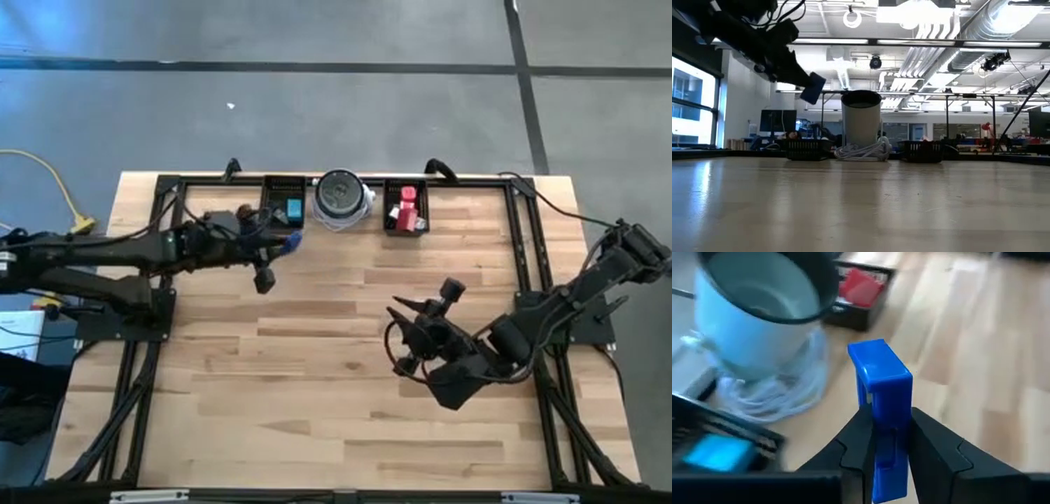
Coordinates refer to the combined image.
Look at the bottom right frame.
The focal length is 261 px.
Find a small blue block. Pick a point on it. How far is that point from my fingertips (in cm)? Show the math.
Where the fingertips would meet: at (890, 423), depth ≈ 11.0 cm
Small blue block: at (880, 383), depth ≈ 8.5 cm
Ahead = object depth − fingertip depth = 8.5 − 11.0 = -2.5 cm
Right of the fingertips ≈ -0.5 cm
Down from the fingertips ≈ -1.7 cm
Distance = √(ahead² + right² + down²) = √((-2.5)² + (-0.5)² + (-1.7)²) = 3.1 cm
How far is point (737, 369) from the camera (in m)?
0.25
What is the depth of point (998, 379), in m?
0.32
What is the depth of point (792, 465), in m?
0.27
